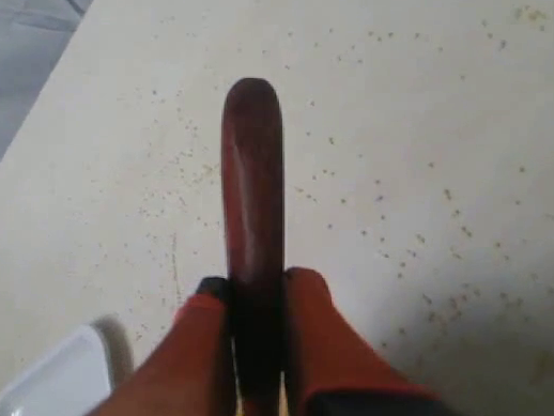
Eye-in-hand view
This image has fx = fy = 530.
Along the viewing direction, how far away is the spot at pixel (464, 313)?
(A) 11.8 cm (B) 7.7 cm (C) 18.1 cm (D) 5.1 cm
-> C
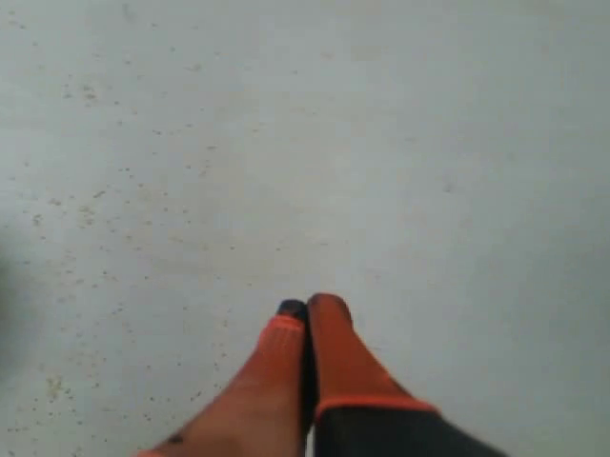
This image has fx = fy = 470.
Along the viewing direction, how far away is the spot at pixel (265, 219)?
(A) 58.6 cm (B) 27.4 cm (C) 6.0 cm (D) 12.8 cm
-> B
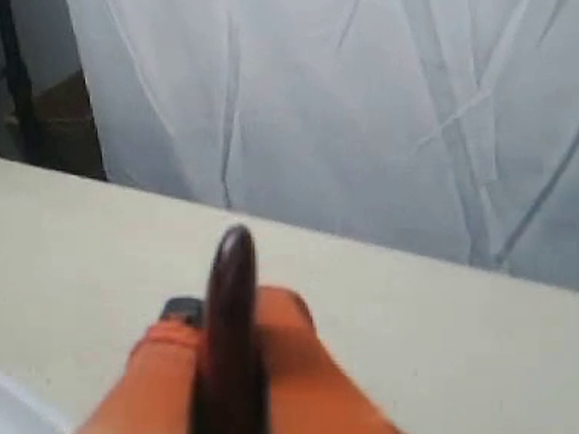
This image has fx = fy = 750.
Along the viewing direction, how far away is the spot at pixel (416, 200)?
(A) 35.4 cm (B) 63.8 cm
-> B
